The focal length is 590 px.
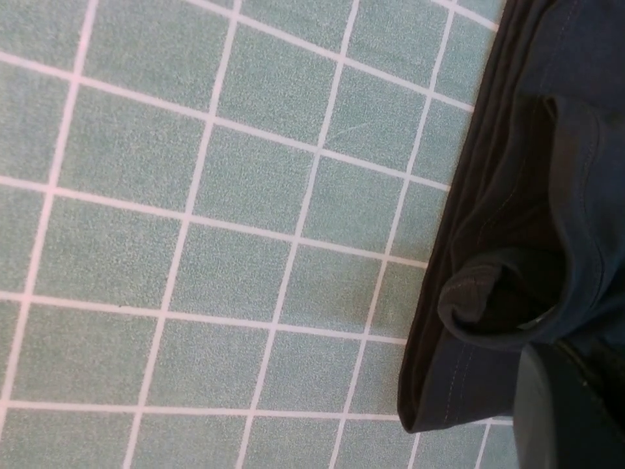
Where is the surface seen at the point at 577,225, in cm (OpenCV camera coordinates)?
(14.4, -0.5, 31.2)

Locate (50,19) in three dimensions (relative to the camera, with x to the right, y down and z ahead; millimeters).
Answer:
(-89, -74, 210)

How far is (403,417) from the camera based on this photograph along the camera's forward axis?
0.295 meters

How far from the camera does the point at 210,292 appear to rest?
247 mm

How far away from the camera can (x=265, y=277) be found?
0.256 meters

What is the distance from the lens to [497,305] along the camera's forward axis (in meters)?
0.312

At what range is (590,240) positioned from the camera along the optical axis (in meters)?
0.321

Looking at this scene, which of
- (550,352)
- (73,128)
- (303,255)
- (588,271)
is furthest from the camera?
(588,271)

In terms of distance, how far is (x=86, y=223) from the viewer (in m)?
0.224

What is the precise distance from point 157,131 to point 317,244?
0.082 m

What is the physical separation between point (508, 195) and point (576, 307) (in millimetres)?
85

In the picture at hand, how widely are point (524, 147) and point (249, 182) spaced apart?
138 mm

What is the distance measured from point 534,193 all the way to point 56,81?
0.708ft

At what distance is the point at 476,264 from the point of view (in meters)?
0.287

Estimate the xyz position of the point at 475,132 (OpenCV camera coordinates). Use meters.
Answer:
(0.081, -0.050, 0.287)

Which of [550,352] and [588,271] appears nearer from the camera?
[550,352]

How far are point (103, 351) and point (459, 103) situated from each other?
0.194 meters

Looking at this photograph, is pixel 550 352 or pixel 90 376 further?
pixel 90 376

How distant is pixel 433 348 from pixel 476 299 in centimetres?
3.3

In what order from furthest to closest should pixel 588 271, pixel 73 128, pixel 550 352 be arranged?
pixel 588 271
pixel 73 128
pixel 550 352

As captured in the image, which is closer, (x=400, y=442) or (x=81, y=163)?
(x=81, y=163)

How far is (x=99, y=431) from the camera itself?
0.238 meters

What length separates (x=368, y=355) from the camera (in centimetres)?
28.3
